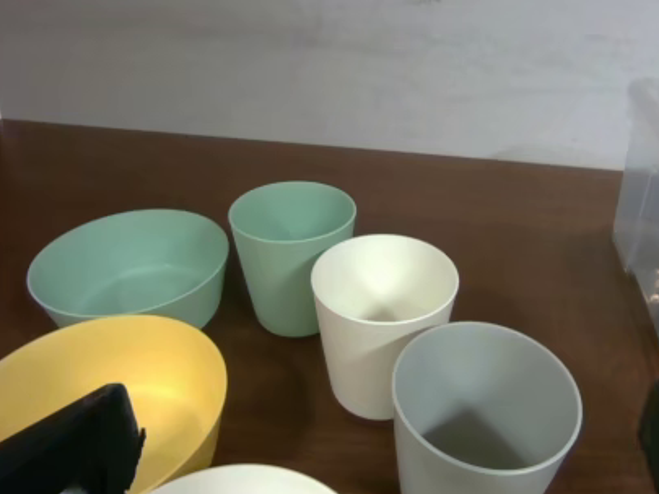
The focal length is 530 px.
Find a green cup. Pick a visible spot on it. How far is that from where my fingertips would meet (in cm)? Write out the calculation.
Where the fingertips would meet: pixel (390, 410), depth: about 9.5 cm
Green cup: pixel (290, 216), depth: about 37.2 cm
Forward = object depth - fingertip depth = 37.2 - 9.5 = 27.7 cm
Right of the fingertips: about -7.3 cm
Down from the fingertips: about -3.9 cm
Straight-line distance = sqrt(forward^2 + right^2 + down^2) = sqrt(27.7^2 + (-7.3)^2 + (-3.9)^2) = 28.9 cm
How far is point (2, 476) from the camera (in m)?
0.06
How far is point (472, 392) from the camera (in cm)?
26.2
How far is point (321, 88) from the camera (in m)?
0.60
